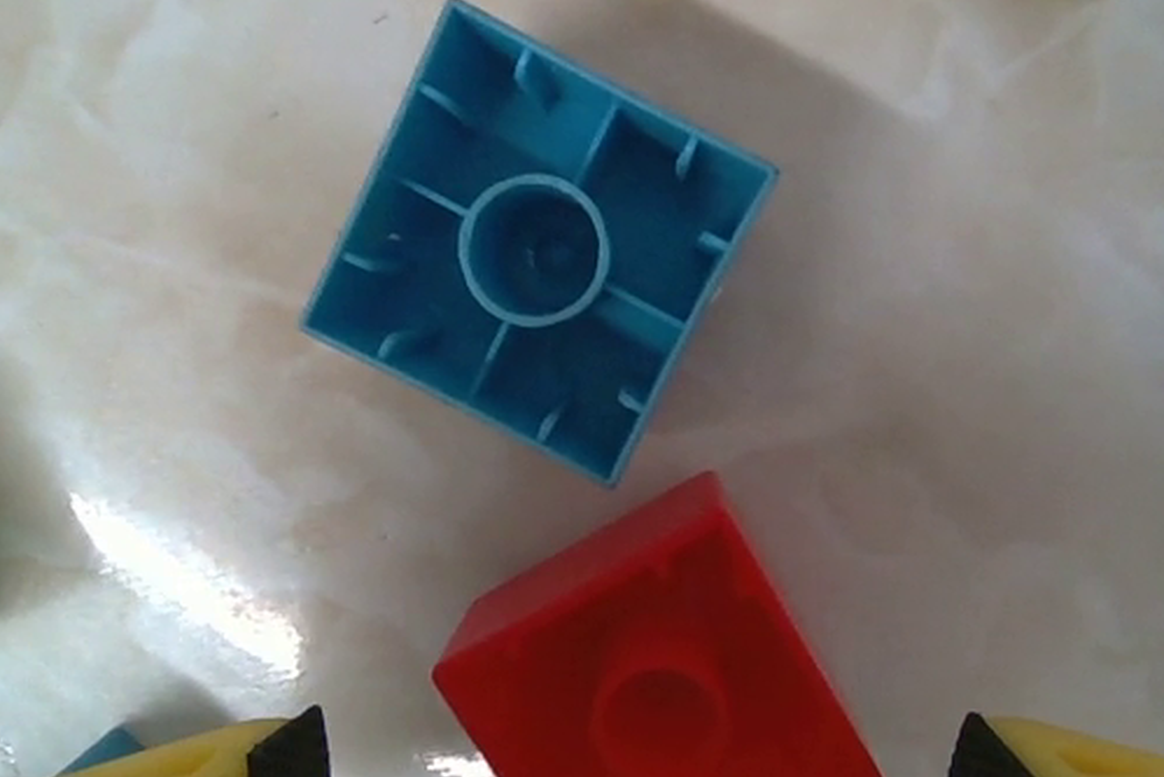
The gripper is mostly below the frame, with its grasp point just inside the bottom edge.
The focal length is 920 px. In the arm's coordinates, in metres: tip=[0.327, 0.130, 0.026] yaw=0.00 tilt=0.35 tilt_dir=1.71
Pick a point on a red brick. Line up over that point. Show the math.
Red brick: pixel (665, 701)
Spot straight below the gripper: (636, 764)
Error right in the image ~ 0.003 m
Error up in the image ~ 0.009 m
Image right, in the arm's axes = (cos(yaw), sin(yaw)) = (cos(0.00), sin(0.00)) = (1.000, 0.000)
Image up, in the arm's axes = (-sin(yaw), cos(yaw)) = (0.000, 1.000)
Move = error right * image right + error up * image up = 0.003 * (1.000, 0.000) + 0.009 * (0.000, 1.000) = (0.003, 0.009) m
Goal = tip + move = (0.327, 0.130) + (0.003, 0.009) = (0.330, 0.139) m
Length of the move = sqrt(0.003**2 + 0.009**2) = 0.009 m
Lined up already (within 0.02 m)? 0.009 < 0.02, so yes
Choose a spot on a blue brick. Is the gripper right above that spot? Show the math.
Blue brick: pixel (542, 241)
Spot straight below the gripper: (636, 764)
Error right in the image ~ -0.010 m
Error up in the image ~ 0.053 m
Image right, in the arm's axes = (cos(yaw), sin(yaw)) = (cos(0.00), sin(0.00)) = (1.000, 0.000)
Image up, in the arm's axes = (-sin(yaw), cos(yaw)) = (0.000, 1.000)
Move = error right * image right + error up * image up = -0.010 * (1.000, 0.000) + 0.053 * (0.000, 1.000) = (-0.010, 0.053) m
Goal = tip + move = (0.327, 0.130) + (-0.010, 0.053) = (0.317, 0.183) m
Length of the move = sqrt((-0.010)**2 + 0.053**2) = 0.054 m
Lined up (within 0.02 m)? 0.054 >= 0.02, so no
